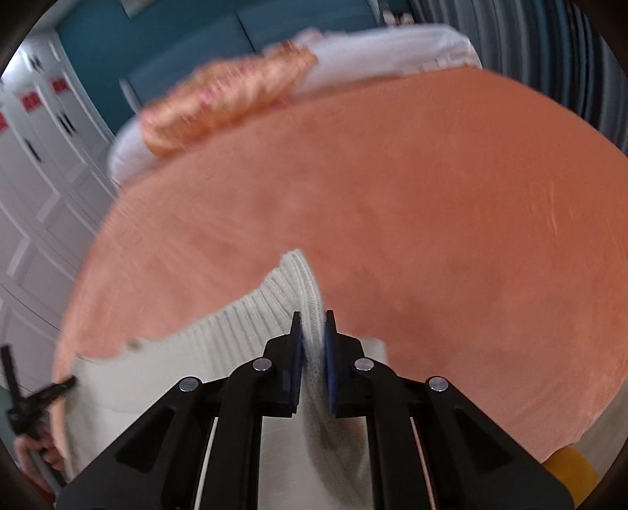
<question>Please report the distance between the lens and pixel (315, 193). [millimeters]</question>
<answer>roughly 337 mm</answer>
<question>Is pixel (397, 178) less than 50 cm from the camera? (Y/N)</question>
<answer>Y</answer>
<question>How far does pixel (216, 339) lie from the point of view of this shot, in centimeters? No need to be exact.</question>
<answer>roughly 23 cm</answer>
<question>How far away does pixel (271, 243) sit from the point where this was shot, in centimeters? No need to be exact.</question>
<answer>roughly 31 cm</answer>
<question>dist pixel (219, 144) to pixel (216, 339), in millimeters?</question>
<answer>roughly 647 mm</answer>
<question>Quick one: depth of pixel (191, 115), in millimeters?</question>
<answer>roughly 711 mm</answer>
